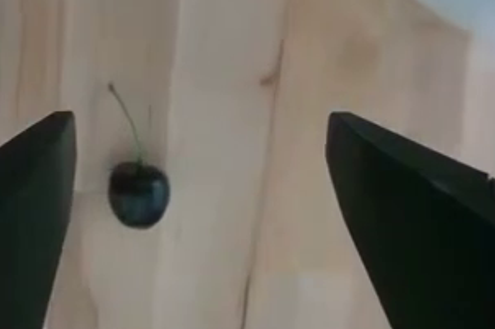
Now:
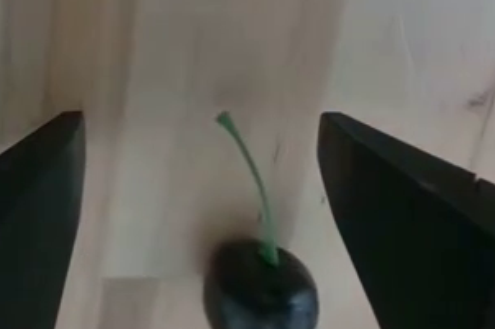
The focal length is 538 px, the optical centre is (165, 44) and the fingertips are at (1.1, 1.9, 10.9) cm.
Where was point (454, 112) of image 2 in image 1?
[254, 88]
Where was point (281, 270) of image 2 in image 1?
[147, 170]
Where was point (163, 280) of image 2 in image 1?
[89, 196]
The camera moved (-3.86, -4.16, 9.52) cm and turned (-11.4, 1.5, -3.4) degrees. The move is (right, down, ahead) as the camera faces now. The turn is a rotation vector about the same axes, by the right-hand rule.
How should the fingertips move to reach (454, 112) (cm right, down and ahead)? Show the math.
Match in image 1: (254, 88)
Lens distortion: small
Corrected for the turn = (254, 88) rotated by (11.4, -1.5, 3.4) degrees = (240, -15)
Shift in x = 240 - 454 = -214 px
Pixels from centre = 240 - 165 = 75 px
Depth = (focal length · move right - pixels from centre · move ahead) / shift = (538 · (-3.86) - 75 · 9.52) / (-214) = (-2076.68 - 714) / (-214) = -2790.68 / (-214) = 13.0 cm
Right of the camera = (x - centre x) · depth / focal length = (454 - 165) · 13.0 / 538 = 7.0 cm
Down from the camera = (y - centre y) · depth / focal length = (112 - 44) · 13.0 / 538 = 1.6 cm
Offset = (right, down, depth) - fingertips = (7.0, 1.6, 13.0) - (1.1, 1.9, 10.9) = (5.9, -0.3, 2.1) cm
Between the fingers? no
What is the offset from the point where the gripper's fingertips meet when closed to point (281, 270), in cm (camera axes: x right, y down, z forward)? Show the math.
Match in image 1: (147, 170)
Lens distortion: small
Corrected for the turn = (147, 170) rotated by (11.4, -1.5, 3.4) degrees = (129, 59)
Shift in y = 59 - 270 = -211 px
Pixels from centre = 59 - 44 = 15 px
Depth = (focal length · move down - pixels from centre · move ahead) / shift = (538 · (-4.16) - 15 · 9.52) / (-211) = (-2238.08 - 142.8) / (-211) = -2380.88 / (-211) = 11.3 cm
Right of the camera = (x - centre x) · depth / focal length = (281 - 165) · 11.3 / 538 = 2.4 cm
Down from the camera = (y - centre y) · depth / focal length = (270 - 44) · 11.3 / 538 = 4.7 cm
Offset = (right, down, depth) - fingertips = (2.4, 4.7, 11.3) - (1.1, 1.9, 10.9) = (1.3, 2.8, 0.4) cm
Between the fingers? no
